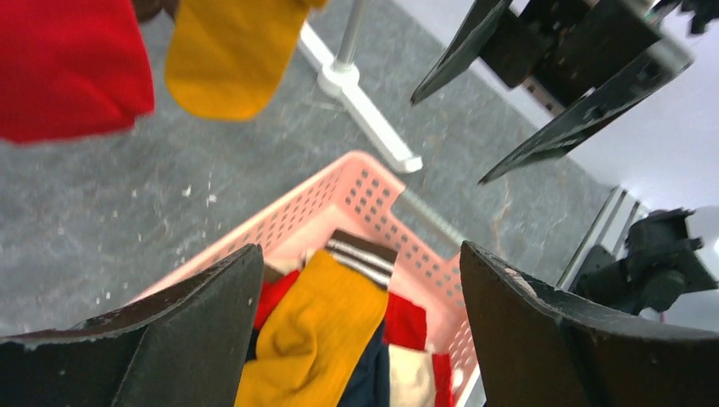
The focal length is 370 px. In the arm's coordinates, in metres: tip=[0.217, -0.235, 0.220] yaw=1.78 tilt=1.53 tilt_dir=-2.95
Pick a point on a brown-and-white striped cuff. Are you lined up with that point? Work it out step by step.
Brown-and-white striped cuff: pixel (365, 256)
Where the gripper would land, going straight down: (290, 354)
Error right in the image ≈ 0.069 m
Error up in the image ≈ 0.109 m
Image right, in the arm's axes = (cos(yaw), sin(yaw)) = (cos(1.78), sin(1.78)) = (-0.208, 0.978)
Image up, in the arm's axes = (-sin(yaw), cos(yaw)) = (-0.978, -0.208)
Move = error right * image right + error up * image up = 0.069 * (-0.208, 0.978) + 0.109 * (-0.978, -0.208) = (-0.121, 0.045) m
Target = tip + move = (0.217, -0.235) + (-0.121, 0.045) = (0.096, -0.190) m
Length of the move = sqrt((-0.121)^2 + 0.045^2) = 0.129 m
Lined up (within 0.02 m)? 0.129 >= 0.02, so no
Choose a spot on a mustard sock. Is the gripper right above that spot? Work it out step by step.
Mustard sock: pixel (328, 314)
Where the gripper would land, going straight down: (290, 354)
Error right in the image ≈ 0.028 m
Error up in the image ≈ 0.036 m
Image right, in the arm's axes = (cos(yaw), sin(yaw)) = (cos(1.78), sin(1.78)) = (-0.208, 0.978)
Image up, in the arm's axes = (-sin(yaw), cos(yaw)) = (-0.978, -0.208)
Move = error right * image right + error up * image up = 0.028 * (-0.208, 0.978) + 0.036 * (-0.978, -0.208) = (-0.041, 0.020) m
Target = tip + move = (0.217, -0.235) + (-0.041, 0.020) = (0.176, -0.215) m
Length of the move = sqrt((-0.041)^2 + 0.020^2) = 0.046 m
Lined up (within 0.02 m)? 0.046 >= 0.02, so no
